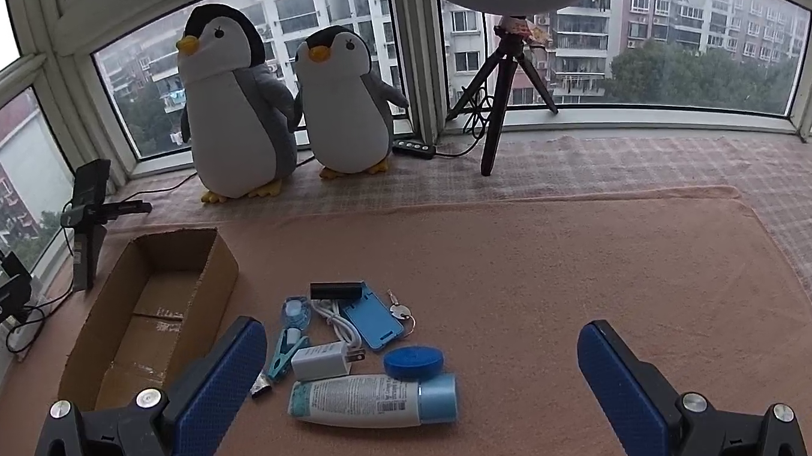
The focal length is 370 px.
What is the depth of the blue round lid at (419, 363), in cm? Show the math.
Physical size ≈ 4.8 cm
Edges: (383, 363), (444, 363)
Apparent size = 444 - 383 = 61 px
Depth = focal length * physical size / apparent size = 370 * 4.8 / 61 = 29.1 cm
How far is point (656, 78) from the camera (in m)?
0.550
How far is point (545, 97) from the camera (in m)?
0.547
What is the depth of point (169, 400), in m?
0.062
